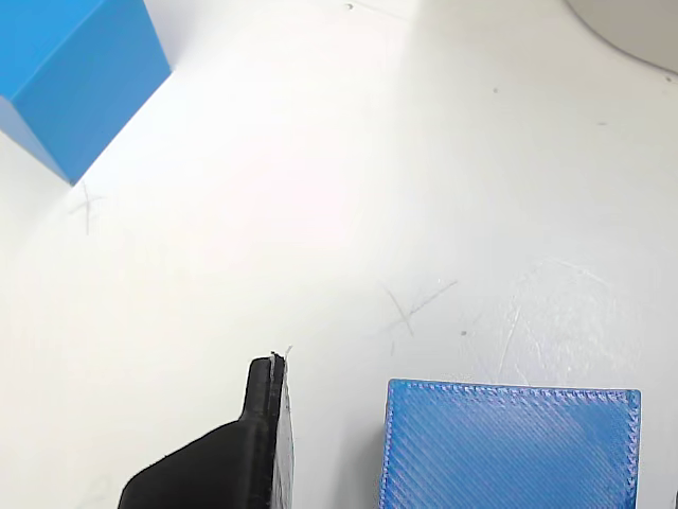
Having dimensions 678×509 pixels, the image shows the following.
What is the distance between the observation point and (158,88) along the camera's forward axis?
0.713ft

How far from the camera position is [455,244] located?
192 mm

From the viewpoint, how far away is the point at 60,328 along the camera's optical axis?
0.18 m

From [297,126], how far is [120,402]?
92mm

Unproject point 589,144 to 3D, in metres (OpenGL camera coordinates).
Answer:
(0.068, 0.033, -0.203)

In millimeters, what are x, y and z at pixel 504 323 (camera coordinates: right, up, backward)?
(37, -17, -184)

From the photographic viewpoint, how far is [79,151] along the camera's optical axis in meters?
0.20

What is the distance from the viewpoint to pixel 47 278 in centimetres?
19.0

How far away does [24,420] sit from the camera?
17.4cm

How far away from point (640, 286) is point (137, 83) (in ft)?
0.52

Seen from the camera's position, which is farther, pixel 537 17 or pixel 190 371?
pixel 537 17

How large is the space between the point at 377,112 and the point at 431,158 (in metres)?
0.02

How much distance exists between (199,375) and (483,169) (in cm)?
9.5

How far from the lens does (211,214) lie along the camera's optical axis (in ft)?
0.65

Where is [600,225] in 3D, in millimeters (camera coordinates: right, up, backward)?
(67, 9, -193)

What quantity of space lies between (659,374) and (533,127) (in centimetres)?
8.1

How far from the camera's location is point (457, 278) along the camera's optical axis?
0.619ft

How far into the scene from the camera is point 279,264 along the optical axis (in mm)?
191

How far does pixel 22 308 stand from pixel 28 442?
3.9 cm
